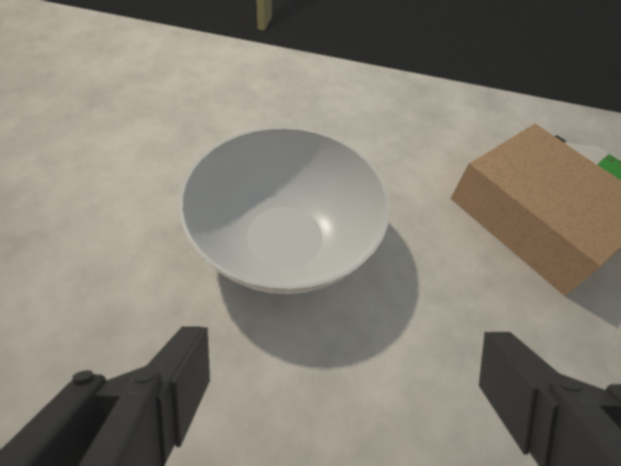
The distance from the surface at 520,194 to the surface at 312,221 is 22 centimeters.
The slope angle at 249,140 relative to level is 76°.
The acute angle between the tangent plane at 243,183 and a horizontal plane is 47°.
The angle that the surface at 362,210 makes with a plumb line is 34°.
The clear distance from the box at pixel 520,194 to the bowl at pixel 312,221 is 11 centimeters.
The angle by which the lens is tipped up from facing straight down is 36°.
